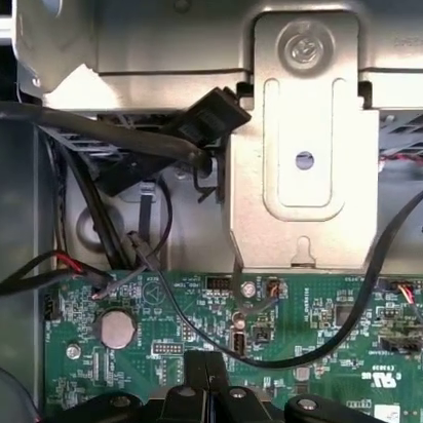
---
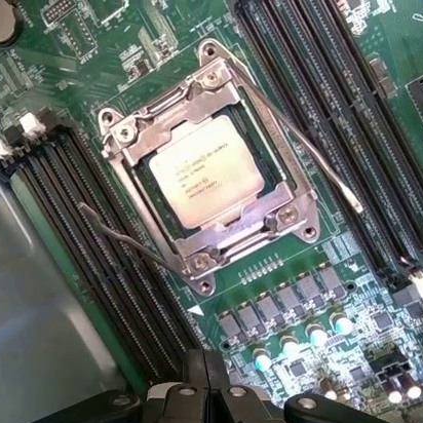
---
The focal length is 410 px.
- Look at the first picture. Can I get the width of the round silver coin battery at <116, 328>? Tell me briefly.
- roughly 22 millimetres
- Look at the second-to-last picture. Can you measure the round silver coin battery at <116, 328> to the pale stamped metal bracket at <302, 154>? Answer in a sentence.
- It comes to 132 millimetres.
